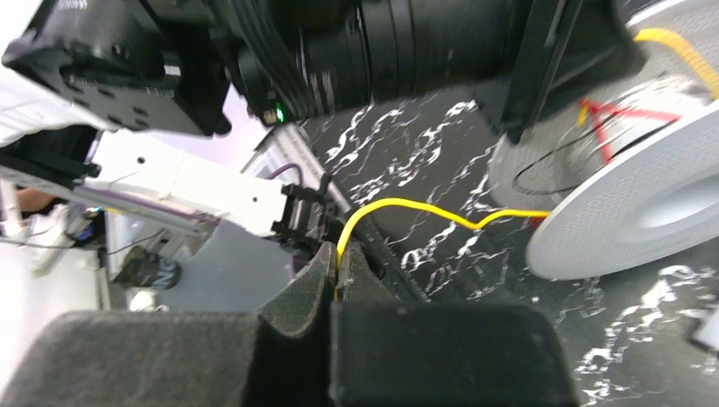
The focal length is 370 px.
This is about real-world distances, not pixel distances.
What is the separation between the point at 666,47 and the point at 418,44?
177mm

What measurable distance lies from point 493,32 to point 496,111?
0.122 ft

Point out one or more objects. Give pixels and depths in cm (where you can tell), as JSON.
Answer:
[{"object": "spool", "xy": [644, 203], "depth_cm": 21.0}, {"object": "thin yellow cable", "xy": [409, 204]}]

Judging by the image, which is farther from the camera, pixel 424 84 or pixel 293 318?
pixel 424 84

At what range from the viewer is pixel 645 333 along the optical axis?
0.333m

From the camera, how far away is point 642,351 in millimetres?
331

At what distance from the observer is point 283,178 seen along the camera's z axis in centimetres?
70.0

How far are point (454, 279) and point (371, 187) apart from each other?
19.5 cm

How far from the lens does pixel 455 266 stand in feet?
1.492

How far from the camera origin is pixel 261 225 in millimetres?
423

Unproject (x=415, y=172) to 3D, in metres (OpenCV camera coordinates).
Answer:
(0.080, -0.050, 0.535)

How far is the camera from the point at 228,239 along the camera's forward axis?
0.733 metres

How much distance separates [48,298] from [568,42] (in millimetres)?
1557

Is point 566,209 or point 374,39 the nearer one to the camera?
point 374,39

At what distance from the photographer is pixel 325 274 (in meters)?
0.104

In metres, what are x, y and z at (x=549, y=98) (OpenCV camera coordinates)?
(0.095, -0.055, 0.184)

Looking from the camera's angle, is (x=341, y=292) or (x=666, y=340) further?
(x=666, y=340)

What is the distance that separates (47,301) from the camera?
118.5cm
